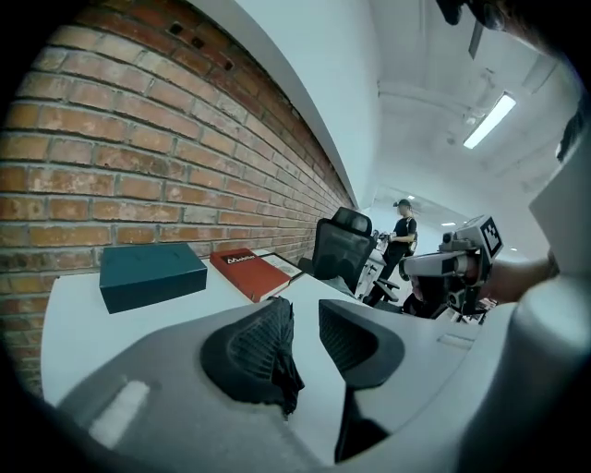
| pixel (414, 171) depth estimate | 2.233 m |
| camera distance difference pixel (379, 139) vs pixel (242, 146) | 1.630 m |
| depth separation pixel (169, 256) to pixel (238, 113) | 0.065 m |
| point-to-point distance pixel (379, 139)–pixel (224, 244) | 2.990 m |
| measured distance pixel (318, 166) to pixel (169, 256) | 0.952 m |
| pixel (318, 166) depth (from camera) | 0.910 m |
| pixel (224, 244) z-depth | 0.513 m |
